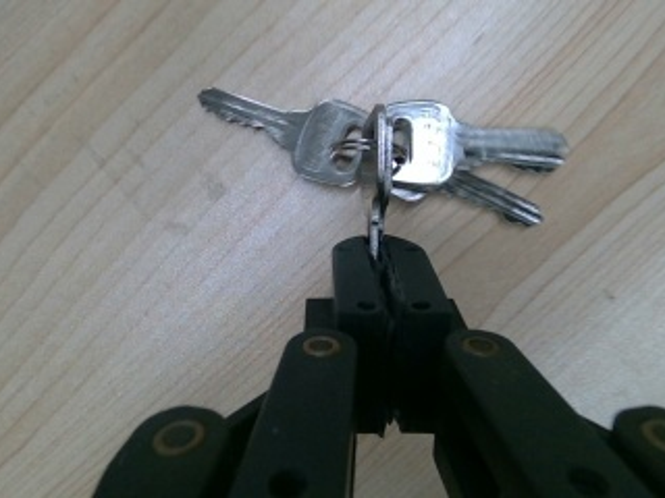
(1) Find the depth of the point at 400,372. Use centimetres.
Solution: 8.0
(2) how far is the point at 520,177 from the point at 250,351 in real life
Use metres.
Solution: 0.092
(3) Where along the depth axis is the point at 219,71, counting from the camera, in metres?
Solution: 0.130
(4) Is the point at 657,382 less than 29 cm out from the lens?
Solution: yes
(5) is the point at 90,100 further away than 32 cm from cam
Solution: no
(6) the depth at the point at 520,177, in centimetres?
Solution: 12.7
